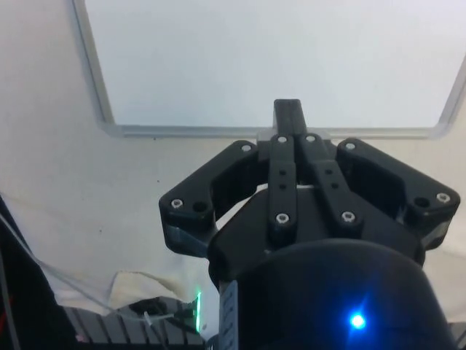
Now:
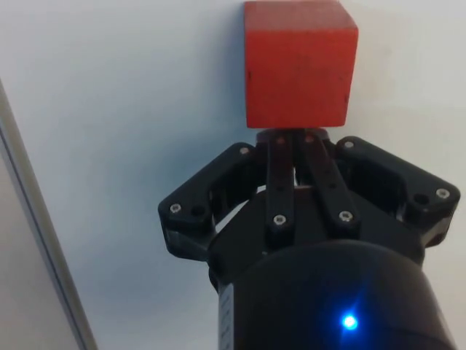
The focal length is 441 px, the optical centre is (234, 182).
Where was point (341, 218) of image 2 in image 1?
moved
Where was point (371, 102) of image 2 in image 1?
out of view
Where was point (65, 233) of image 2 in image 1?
out of view
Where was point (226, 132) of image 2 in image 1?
out of view
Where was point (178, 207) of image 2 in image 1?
moved
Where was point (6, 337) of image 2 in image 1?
[24, 94]
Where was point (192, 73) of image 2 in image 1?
out of view
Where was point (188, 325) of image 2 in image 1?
[185, 84]
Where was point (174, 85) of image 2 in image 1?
out of view
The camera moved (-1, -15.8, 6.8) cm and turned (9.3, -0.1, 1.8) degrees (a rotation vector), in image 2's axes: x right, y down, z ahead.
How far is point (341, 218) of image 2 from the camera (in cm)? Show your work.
Same point in image 1: it moved, so can't triangulate
Depth ≈ 14.0 cm
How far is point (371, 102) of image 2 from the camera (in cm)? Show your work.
Same point in image 1: out of view, so can't triangulate
Depth ≈ 26.6 cm
